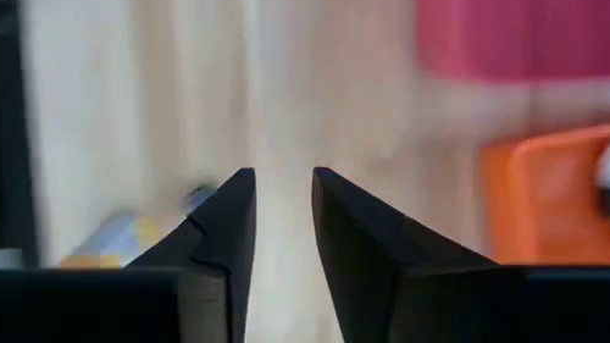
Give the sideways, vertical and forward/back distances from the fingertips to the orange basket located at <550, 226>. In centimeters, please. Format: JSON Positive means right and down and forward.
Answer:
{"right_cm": 18.2, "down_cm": 9.9, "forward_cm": 12.0}
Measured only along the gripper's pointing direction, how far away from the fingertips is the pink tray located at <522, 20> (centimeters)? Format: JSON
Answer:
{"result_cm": 16.2}
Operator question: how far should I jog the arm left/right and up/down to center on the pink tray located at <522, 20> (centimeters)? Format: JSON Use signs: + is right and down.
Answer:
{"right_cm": 16.0, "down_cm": -2.8}
